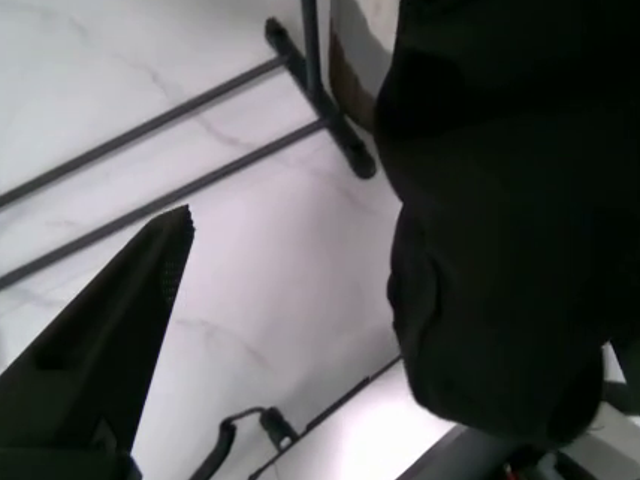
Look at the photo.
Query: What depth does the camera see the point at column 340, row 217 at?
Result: 0.865 m.
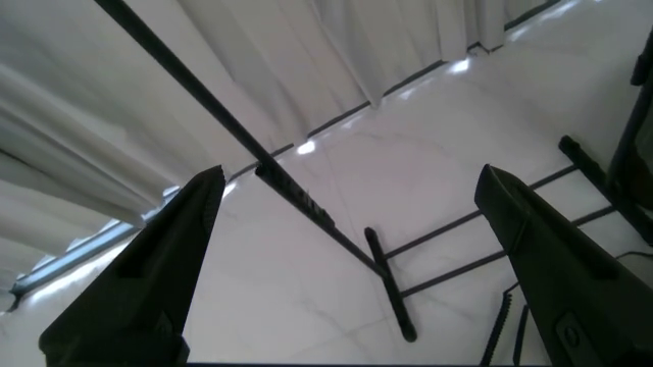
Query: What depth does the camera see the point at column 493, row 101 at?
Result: 1.300 m.
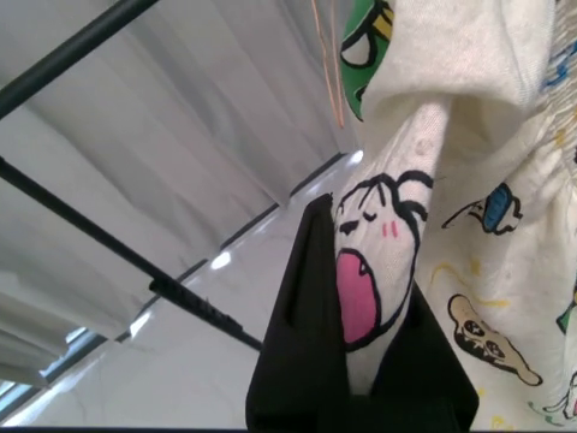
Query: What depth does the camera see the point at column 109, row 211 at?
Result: 1.480 m.
